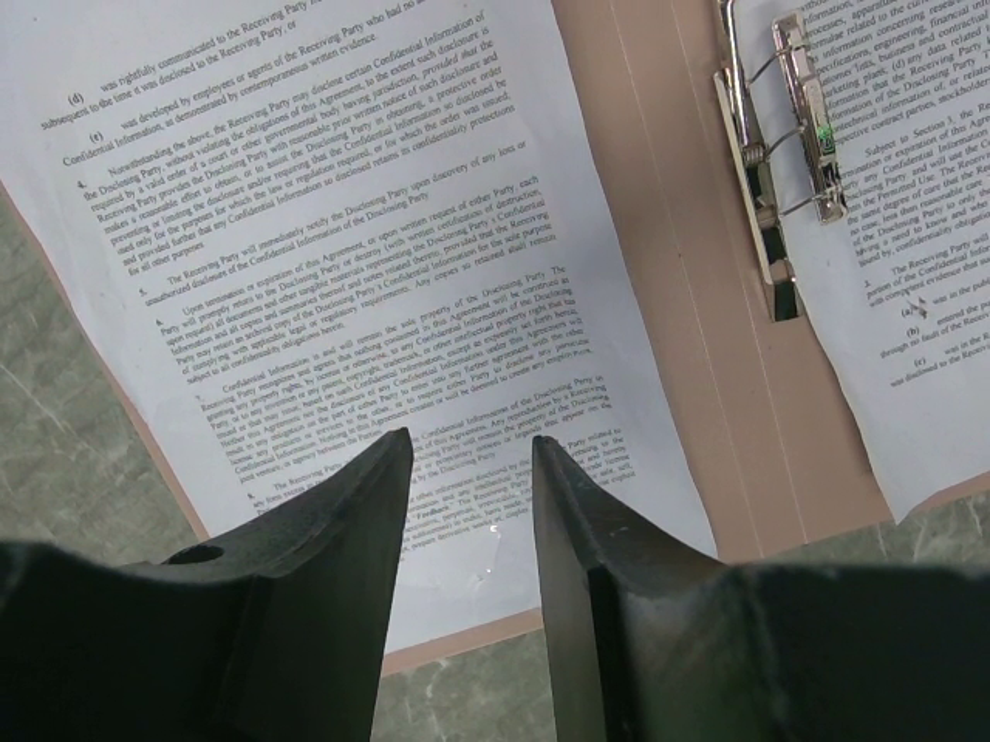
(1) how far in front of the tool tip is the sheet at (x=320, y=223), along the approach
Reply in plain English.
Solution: The remaining forward travel before the fingers are even with the sheet at (x=320, y=223) is 0.109 meters.
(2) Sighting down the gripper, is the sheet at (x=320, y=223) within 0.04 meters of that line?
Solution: no
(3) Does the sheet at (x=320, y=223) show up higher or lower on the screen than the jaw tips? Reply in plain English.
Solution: The sheet at (x=320, y=223) is higher in the image.
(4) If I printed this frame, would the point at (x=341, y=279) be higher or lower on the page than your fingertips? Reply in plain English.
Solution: In the frame, the point at (x=341, y=279) appears higher than the fingertips.
